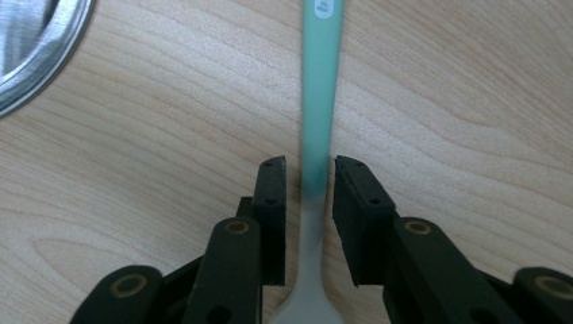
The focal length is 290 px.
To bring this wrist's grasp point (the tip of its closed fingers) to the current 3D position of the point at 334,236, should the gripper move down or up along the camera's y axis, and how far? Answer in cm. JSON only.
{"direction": "down", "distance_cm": 2.1}

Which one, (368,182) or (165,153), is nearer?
(368,182)

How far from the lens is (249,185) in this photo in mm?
118

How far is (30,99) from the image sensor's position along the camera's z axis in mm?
115

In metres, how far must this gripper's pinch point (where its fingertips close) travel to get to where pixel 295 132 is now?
0.019

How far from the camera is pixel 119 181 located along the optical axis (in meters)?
0.118

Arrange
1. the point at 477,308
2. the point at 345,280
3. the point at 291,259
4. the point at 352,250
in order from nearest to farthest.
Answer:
the point at 477,308 → the point at 352,250 → the point at 291,259 → the point at 345,280

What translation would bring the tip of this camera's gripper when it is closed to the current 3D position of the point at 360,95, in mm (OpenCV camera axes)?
(20, -33, 2)

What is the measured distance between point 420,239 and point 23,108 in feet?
0.488

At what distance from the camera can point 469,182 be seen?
11.8cm

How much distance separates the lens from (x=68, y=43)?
112 mm

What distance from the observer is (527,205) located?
11.8cm

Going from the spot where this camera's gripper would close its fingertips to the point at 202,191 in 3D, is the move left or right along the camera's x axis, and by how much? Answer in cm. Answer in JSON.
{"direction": "left", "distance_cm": 4.3}

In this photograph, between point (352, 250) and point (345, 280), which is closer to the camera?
point (352, 250)

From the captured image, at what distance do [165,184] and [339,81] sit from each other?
3.17 inches

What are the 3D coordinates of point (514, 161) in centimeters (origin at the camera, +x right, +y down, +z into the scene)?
(9.1, 0.0, 11.7)

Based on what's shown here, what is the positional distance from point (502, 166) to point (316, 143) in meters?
0.076

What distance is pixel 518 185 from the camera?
0.386 feet

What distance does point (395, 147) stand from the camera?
117 mm

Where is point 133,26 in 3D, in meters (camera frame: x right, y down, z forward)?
(-0.059, -0.052, 0.113)

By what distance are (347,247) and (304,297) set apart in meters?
0.034

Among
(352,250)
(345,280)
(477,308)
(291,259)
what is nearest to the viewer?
(477,308)

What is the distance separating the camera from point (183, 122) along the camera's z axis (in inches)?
4.57

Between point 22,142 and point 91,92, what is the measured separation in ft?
0.116

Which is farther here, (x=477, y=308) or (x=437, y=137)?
(x=437, y=137)

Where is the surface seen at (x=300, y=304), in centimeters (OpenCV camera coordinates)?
(0.5, 5.1, 10.4)

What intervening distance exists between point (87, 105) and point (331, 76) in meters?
0.097
